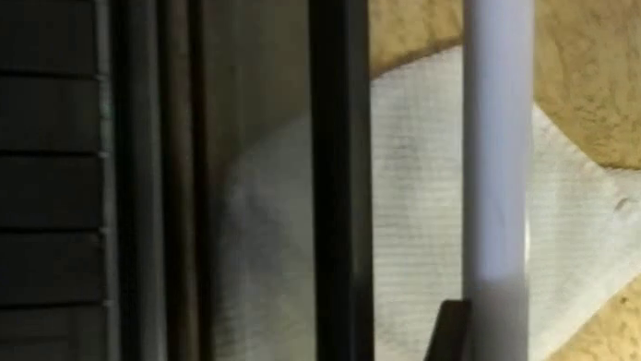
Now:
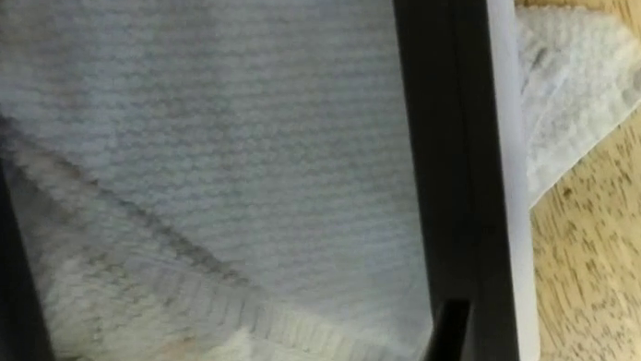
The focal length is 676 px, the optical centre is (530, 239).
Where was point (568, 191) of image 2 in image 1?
[624, 299]
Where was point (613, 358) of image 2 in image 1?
out of view
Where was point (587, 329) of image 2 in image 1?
out of view
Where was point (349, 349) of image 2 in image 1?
out of view
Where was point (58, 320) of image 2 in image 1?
out of view
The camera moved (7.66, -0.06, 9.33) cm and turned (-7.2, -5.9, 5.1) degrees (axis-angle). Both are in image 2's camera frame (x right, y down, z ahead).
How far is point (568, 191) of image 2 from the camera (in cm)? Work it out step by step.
Same point in image 1: (624, 299)
Lens distortion: small
With the camera's turn undone = (624, 299) rotated by (7.2, 5.9, -5.1) degrees = (697, 202)
Shift in x = 697 − 568 = 129 px
Pixels from centre = 697 − 530 = 167 px
Depth = (focal length × move right − pixels from centre × move ahead) ÷ shift = (676 × 7.66 − 167 × 9.33) ÷ 129 = (5178.16 − 1558.11) ÷ 129 = 3620.05 ÷ 129 = 28.1 cm
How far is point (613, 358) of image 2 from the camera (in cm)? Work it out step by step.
Same point in image 1: out of view, so can't triangulate
Depth ≈ 30.6 cm
